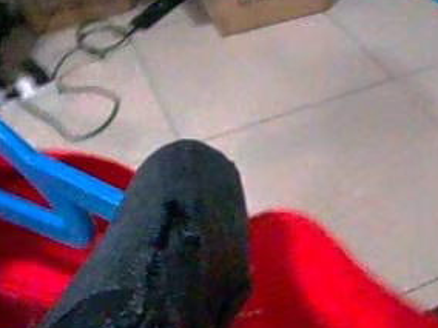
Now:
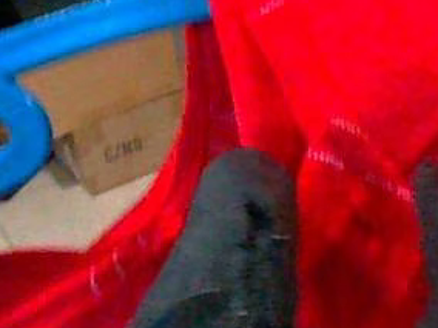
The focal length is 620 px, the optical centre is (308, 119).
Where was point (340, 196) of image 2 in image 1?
moved
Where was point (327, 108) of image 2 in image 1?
moved
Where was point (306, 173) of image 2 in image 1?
moved
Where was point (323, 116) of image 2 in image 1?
moved
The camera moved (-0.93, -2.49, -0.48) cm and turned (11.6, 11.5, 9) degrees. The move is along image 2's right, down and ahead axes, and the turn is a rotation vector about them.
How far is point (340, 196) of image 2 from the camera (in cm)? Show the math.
In image 1: it moved, so can't triangulate
Depth by eye ≈ 10.6 cm
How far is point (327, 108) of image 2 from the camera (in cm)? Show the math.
In image 1: it moved, so can't triangulate
Depth by eye ≈ 10.2 cm
